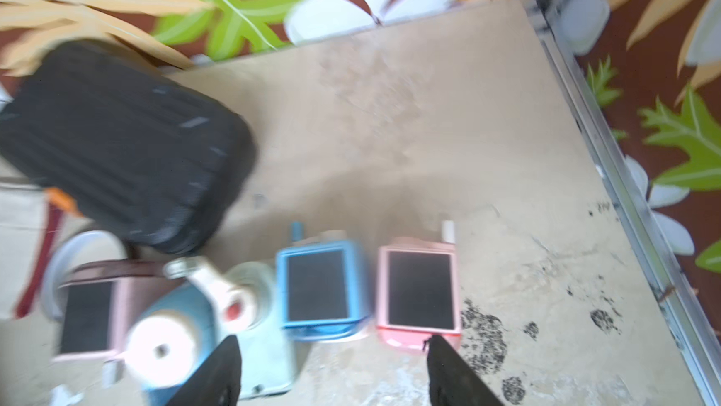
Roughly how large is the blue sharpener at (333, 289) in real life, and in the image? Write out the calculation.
Actual size ≈ 5.9 cm
Edge pixels: (279, 298), (367, 285)
Apparent size = sqrt((367 - 279)^2 + (298 - 285)^2) = 89 px
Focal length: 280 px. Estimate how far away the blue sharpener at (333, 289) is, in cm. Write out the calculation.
Distance = focal length * actual size / apparent size = 280 * 5.9 / 89 = 18.6 cm
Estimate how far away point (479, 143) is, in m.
0.291
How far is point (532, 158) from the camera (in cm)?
28.1
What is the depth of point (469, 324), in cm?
24.5
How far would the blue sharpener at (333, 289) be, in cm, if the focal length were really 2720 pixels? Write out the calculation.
Distance = focal length * actual size / apparent size = 2720 * 5.9 / 89 = 180.3 cm
